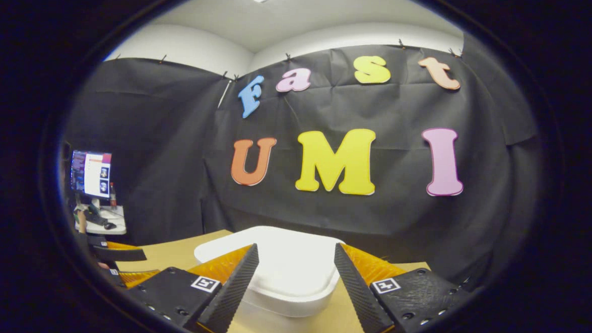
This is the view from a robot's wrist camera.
Which is nearer to the camera, would you say: pixel (x=215, y=108) or pixel (x=422, y=228)?
Answer: Pixel (x=422, y=228) is closer to the camera.
Which is nearer to the camera, would you say: pixel (x=384, y=159) or pixel (x=356, y=118)?
Answer: Pixel (x=384, y=159) is closer to the camera.
Which is nearer to the camera, would you say: pixel (x=268, y=209) or pixel (x=353, y=238)?
Answer: Pixel (x=353, y=238) is closer to the camera.
At what distance from the camera does pixel (x=346, y=225) appear?
Answer: About 57.2 centimeters.
Roughly how far is pixel (x=384, y=159) from pixel (x=353, y=238) in the actual scene?
Answer: Best guess: 37.4 centimeters.
Distance from pixel (x=268, y=209) to pixel (x=356, y=118)?
Answer: Straight line: 64.0 centimeters.
